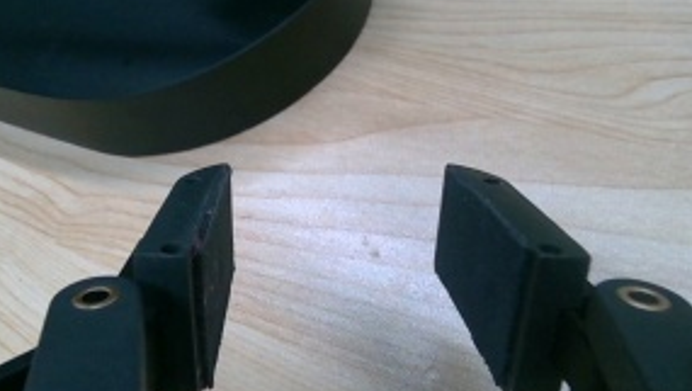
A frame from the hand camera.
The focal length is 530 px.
Question: In terms of depth, which comes first from the camera: point (673, 285) or the tray @ (144, 110)? Format: JSON
Answer: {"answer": "point (673, 285)"}

Question: In terms of depth, which comes first from the camera: point (435, 64) or point (498, 224)? Format: JSON
Answer: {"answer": "point (498, 224)"}

Question: In terms of depth, which comes first from the camera: point (501, 309) or point (649, 253)? Format: JSON
Answer: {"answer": "point (501, 309)"}

